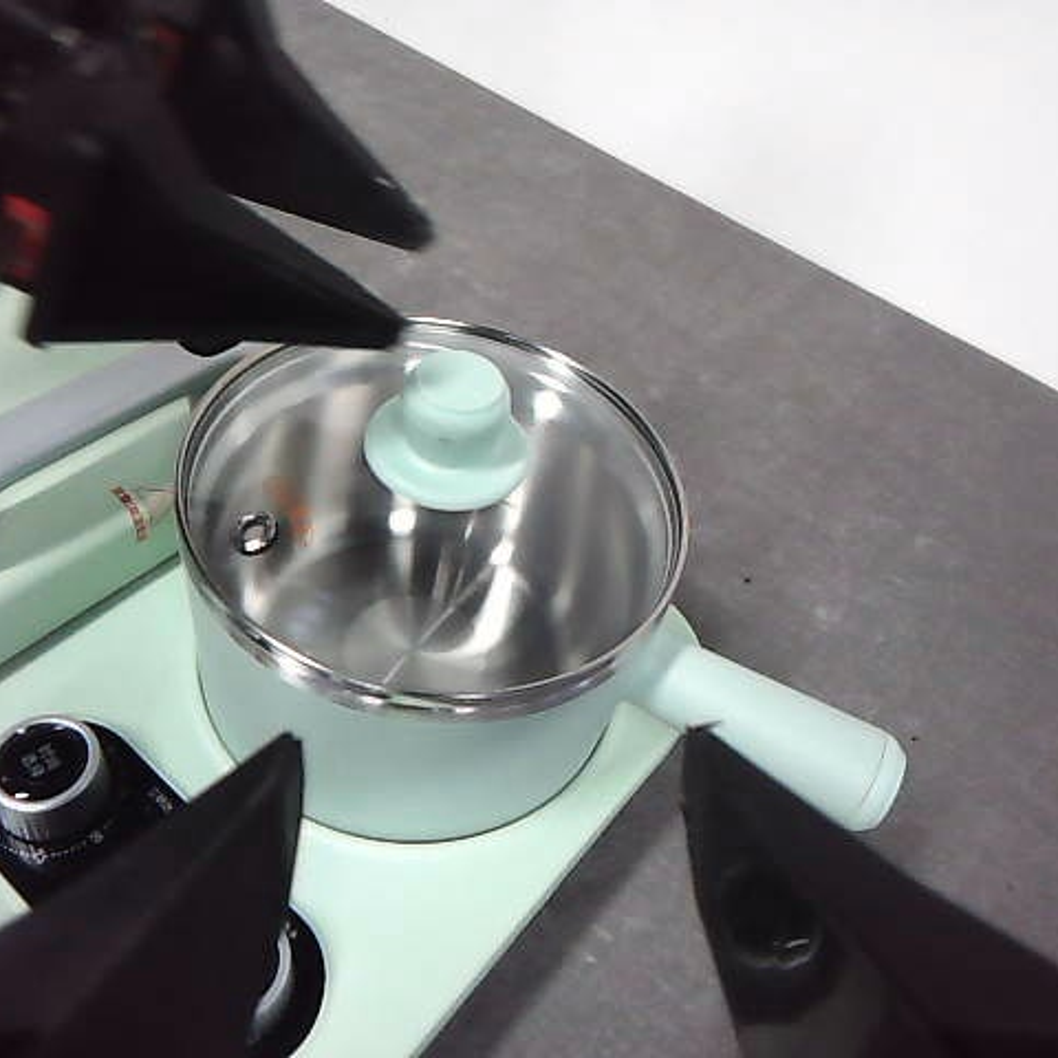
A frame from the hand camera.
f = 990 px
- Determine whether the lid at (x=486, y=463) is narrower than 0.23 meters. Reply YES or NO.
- YES.
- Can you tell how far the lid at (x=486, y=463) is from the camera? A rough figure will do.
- 0.28 meters.
